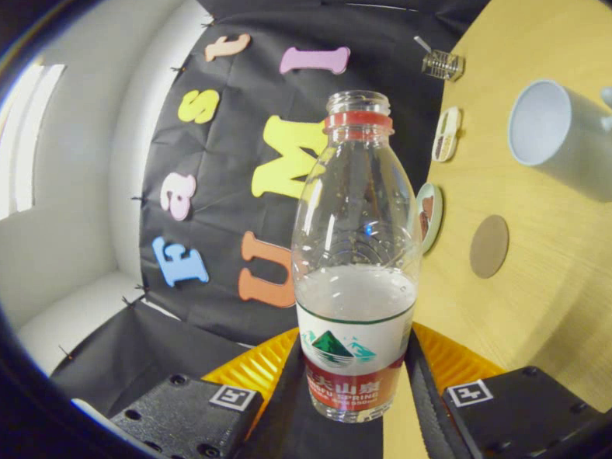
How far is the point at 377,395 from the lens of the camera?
10.4 cm

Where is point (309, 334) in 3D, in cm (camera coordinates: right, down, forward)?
(0.0, 5.4, 10.6)

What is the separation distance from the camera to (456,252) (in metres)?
0.434

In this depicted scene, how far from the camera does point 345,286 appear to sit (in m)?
0.094

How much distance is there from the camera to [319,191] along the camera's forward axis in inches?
3.87

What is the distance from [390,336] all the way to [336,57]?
108.5 cm

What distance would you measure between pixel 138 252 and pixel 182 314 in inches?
20.95

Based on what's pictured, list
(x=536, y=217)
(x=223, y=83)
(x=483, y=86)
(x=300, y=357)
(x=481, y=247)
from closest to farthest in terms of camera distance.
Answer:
(x=300, y=357)
(x=536, y=217)
(x=481, y=247)
(x=483, y=86)
(x=223, y=83)

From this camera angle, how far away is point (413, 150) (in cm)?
77.1

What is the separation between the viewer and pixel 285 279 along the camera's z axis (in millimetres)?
990

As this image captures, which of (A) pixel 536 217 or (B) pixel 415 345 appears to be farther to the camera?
(A) pixel 536 217

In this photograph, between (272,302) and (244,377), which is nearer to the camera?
(244,377)

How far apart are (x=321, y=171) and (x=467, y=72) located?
0.818 meters

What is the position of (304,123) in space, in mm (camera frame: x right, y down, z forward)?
(-18, -451, 880)

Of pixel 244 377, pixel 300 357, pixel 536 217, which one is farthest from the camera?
pixel 536 217

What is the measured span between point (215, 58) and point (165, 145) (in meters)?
0.580

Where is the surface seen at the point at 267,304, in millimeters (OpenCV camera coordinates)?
(-173, 365, 1039)

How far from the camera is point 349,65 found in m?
0.786

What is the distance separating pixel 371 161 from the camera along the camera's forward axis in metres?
0.093

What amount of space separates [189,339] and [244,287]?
1.390 feet

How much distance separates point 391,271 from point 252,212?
94.4cm

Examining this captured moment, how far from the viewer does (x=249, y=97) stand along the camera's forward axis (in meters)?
0.939
